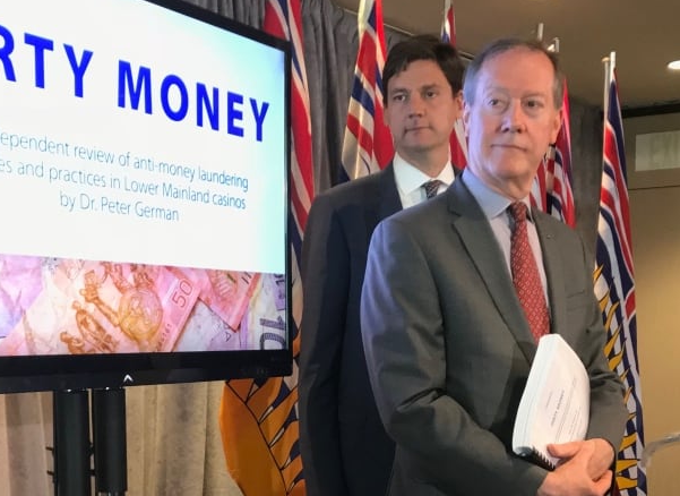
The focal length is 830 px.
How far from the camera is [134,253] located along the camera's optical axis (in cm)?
141

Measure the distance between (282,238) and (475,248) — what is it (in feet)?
2.02

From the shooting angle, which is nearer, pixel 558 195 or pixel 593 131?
pixel 558 195

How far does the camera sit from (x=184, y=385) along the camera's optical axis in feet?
9.13

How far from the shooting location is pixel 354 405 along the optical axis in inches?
66.7

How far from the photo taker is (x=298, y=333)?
228cm

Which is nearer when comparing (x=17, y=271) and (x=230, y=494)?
(x=17, y=271)

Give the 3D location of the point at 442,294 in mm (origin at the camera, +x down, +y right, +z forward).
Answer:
(67, 147, 1196)

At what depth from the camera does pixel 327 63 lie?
141 inches

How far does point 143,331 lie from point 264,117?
1.80 ft

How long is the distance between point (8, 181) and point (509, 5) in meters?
2.89

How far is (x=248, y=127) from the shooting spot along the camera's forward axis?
1686mm

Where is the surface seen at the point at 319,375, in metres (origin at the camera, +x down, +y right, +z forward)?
(0.26, -0.04, 1.73)

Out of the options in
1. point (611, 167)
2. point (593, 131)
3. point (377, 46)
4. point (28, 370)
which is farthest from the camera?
point (593, 131)

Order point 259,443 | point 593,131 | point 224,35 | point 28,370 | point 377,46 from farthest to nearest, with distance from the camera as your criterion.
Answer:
point 593,131
point 377,46
point 259,443
point 224,35
point 28,370

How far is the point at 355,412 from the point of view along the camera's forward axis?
5.55 ft

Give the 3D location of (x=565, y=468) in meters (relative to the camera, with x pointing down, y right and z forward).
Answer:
(0.30, 0.31, 1.15)

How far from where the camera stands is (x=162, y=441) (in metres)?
2.76

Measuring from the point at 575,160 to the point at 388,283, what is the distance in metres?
4.59

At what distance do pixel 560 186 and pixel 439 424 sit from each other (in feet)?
10.1

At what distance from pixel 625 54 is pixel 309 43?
1.91 m

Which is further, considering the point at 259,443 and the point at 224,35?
the point at 259,443

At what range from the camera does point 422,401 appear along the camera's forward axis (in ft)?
3.76
